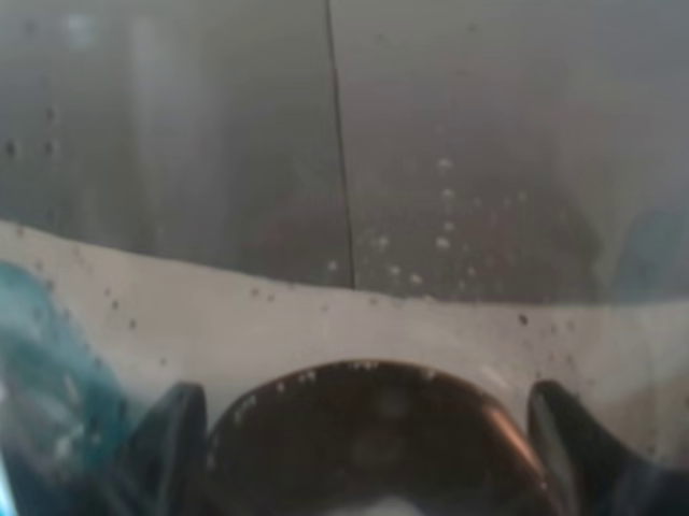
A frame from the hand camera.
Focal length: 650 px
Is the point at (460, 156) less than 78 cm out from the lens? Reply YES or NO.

YES

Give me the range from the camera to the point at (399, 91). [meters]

0.463 m

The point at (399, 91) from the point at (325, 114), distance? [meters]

0.056 m

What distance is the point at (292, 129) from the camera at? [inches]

18.9 in

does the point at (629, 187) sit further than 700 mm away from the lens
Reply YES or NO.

NO

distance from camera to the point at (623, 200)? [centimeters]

44.3 cm

